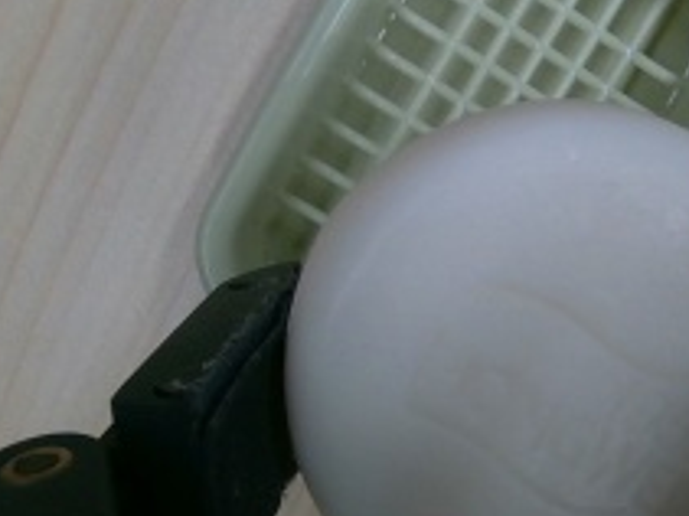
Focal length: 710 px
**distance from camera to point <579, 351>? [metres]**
Roughly 0.071 metres from the viewpoint.

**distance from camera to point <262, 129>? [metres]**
Roughly 0.151 metres from the viewpoint.

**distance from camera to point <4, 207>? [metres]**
Roughly 0.196 metres from the viewpoint.

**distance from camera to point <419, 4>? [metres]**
Roughly 0.161 metres from the viewpoint.

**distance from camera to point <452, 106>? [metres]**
Roughly 0.161 metres from the viewpoint.

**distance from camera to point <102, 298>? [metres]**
Roughly 0.194 metres from the viewpoint.

